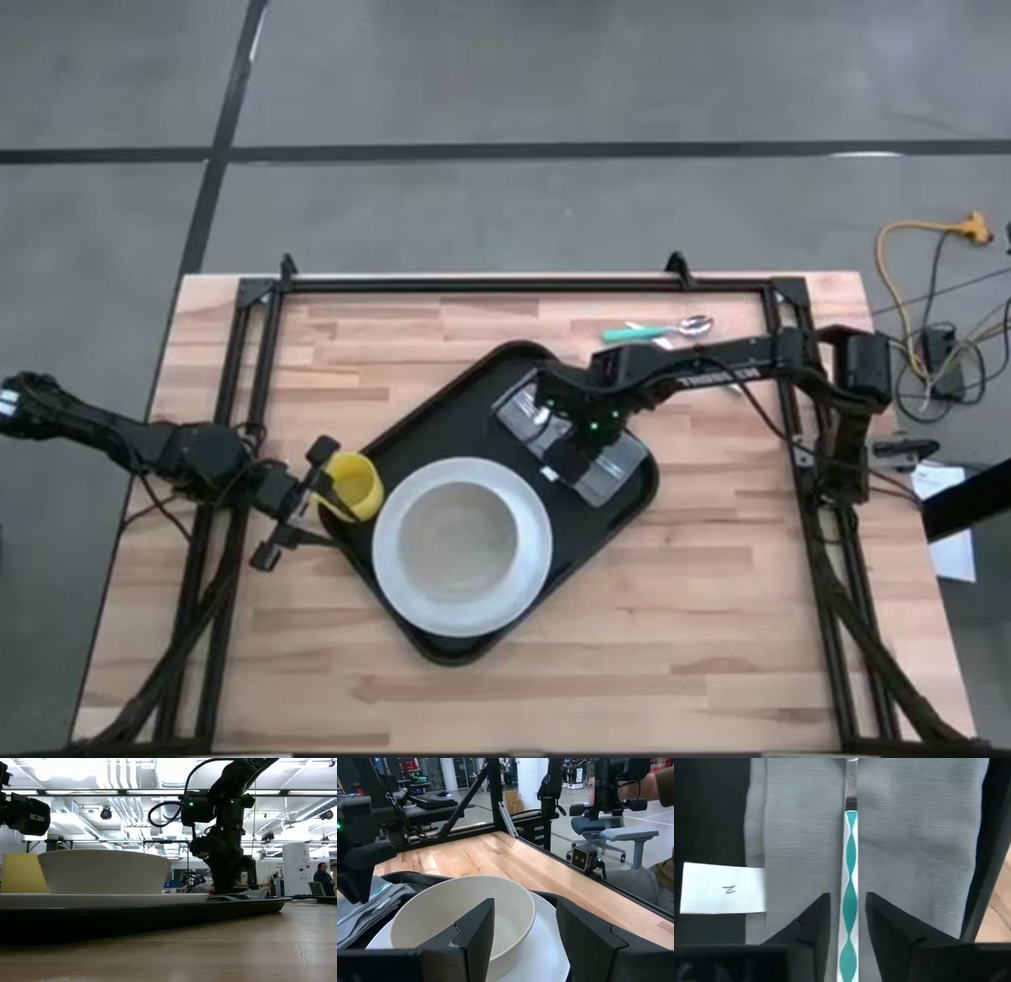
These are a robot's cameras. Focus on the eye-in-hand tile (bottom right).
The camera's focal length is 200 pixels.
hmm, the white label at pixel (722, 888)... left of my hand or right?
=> left
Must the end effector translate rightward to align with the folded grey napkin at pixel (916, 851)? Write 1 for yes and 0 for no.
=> 1
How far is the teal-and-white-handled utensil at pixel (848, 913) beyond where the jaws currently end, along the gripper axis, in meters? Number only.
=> 0.006
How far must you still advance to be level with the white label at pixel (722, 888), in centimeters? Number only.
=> 0.5
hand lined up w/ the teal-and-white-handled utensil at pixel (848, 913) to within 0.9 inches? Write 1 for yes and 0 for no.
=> 1
